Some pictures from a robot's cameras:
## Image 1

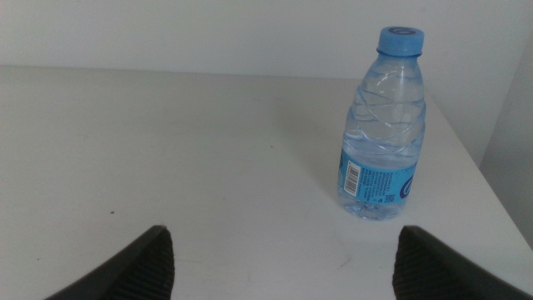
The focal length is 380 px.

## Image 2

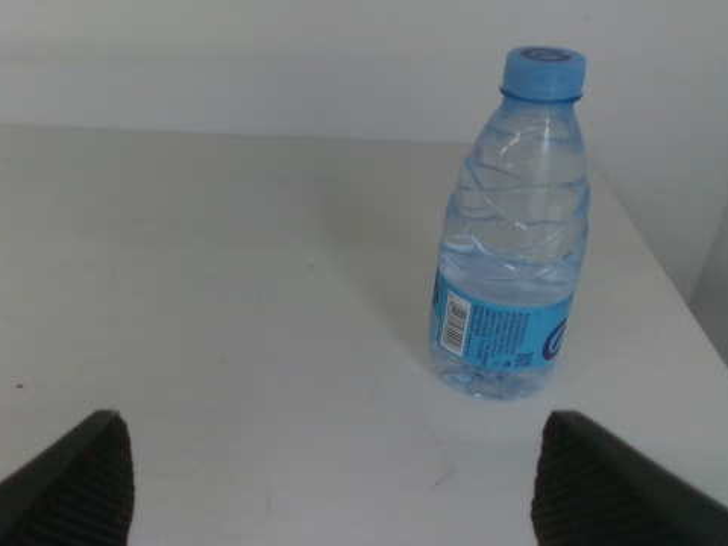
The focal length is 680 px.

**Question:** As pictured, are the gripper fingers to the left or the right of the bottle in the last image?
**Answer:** Left.

